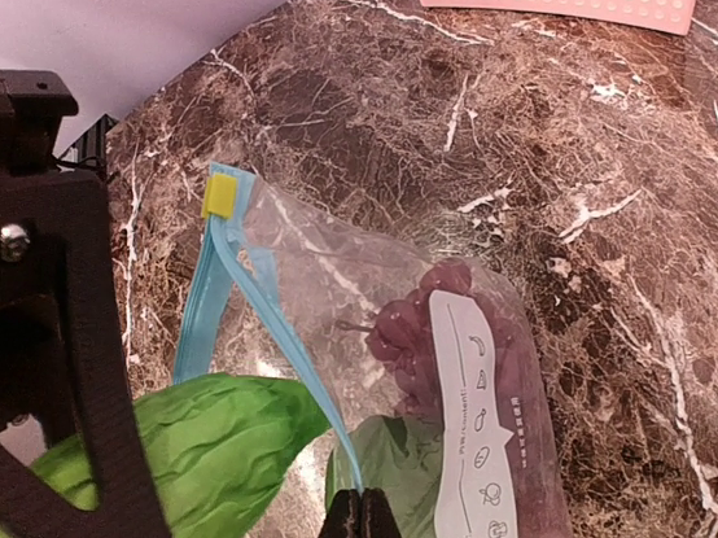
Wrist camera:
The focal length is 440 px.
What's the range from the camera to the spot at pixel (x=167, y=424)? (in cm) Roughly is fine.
8 centimeters
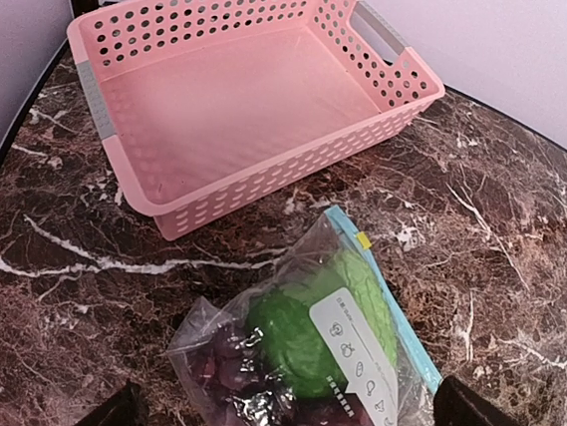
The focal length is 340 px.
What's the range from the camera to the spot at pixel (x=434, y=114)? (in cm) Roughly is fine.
40 centimeters
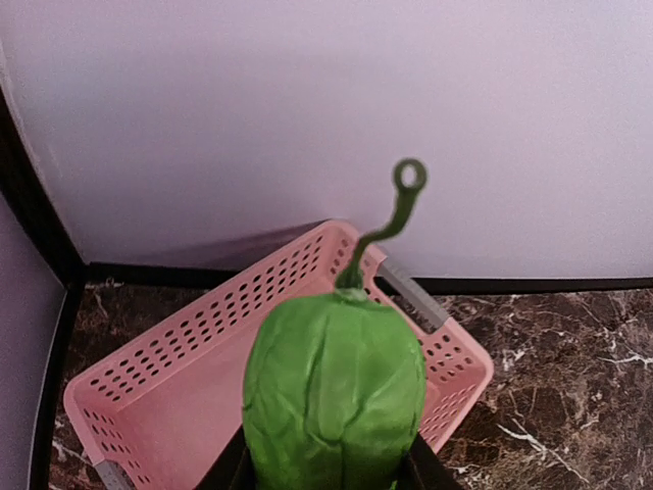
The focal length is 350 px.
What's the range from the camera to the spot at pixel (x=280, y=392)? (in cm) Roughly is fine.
6 centimeters
